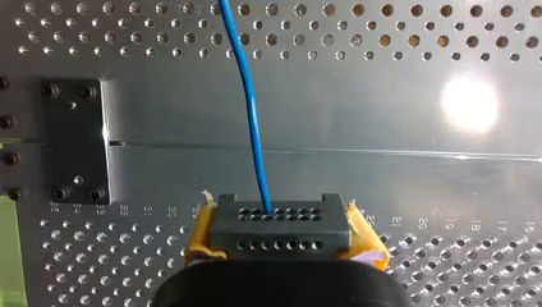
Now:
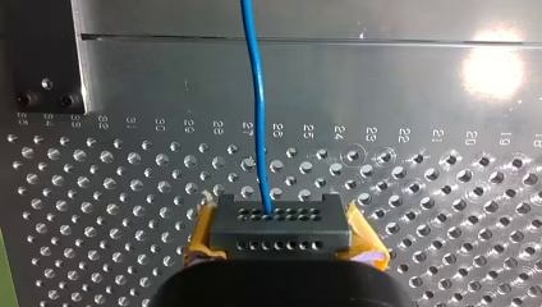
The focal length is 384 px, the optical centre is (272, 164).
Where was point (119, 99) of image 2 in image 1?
[138, 191]
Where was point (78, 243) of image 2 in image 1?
out of view
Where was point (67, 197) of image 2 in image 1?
[88, 272]
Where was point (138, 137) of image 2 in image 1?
[153, 222]
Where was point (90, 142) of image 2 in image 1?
[111, 226]
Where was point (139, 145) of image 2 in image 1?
[154, 228]
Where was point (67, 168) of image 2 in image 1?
[90, 247]
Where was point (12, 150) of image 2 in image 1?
[43, 232]
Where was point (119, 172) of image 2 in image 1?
[135, 250]
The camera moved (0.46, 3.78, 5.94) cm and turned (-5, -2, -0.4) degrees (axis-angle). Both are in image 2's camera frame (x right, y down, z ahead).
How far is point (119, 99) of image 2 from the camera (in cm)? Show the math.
Match in image 1: (138, 191)
Lens distortion: small
Without the rotation = (138, 191) rotated by (5, 2, 0.4) degrees = (153, 156)
Shift in y = 156 − 99 = 57 px
Pixels from centre = 156 − 164 = -8 px
Depth = (focal length × move down − pixels from centre × move ahead) / shift = (384 × 3.78 − (-8) × 5.94) / 57 = (1451.52 − (-47.52)) / 57 = 1499.04 / 57 = 26.3 cm
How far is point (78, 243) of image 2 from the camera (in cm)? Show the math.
Match in image 1: out of view, so can't triangulate
Estimated depth ≈ 30.0 cm
